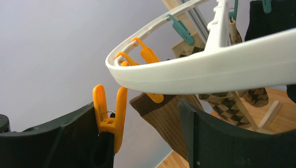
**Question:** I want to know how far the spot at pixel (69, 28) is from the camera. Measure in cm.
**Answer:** 50.9 cm

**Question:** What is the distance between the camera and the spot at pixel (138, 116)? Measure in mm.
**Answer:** 640 mm

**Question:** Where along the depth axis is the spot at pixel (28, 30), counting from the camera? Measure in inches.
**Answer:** 18.8 in

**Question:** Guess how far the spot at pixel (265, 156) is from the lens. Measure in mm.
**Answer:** 45 mm

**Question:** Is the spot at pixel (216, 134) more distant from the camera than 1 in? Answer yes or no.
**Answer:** yes

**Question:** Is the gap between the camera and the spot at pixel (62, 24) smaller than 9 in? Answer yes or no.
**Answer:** no

